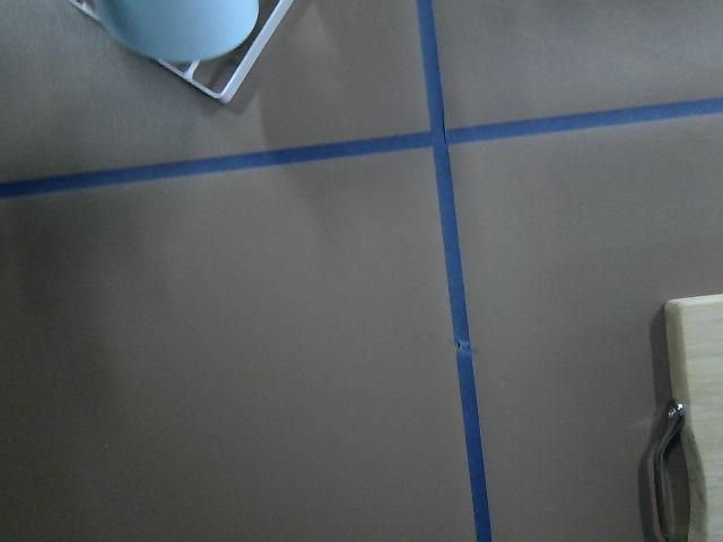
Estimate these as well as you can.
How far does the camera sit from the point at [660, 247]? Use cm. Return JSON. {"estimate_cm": 33.4}
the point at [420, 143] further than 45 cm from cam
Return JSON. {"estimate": false}
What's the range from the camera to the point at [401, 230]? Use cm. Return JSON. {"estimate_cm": 33.7}
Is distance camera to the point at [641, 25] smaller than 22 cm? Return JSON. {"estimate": false}
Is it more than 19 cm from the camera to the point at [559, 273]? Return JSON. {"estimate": true}
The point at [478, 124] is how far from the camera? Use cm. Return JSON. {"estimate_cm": 33.5}
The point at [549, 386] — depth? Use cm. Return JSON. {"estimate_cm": 33.7}
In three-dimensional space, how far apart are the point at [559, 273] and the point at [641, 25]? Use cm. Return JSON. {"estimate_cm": 16.5}
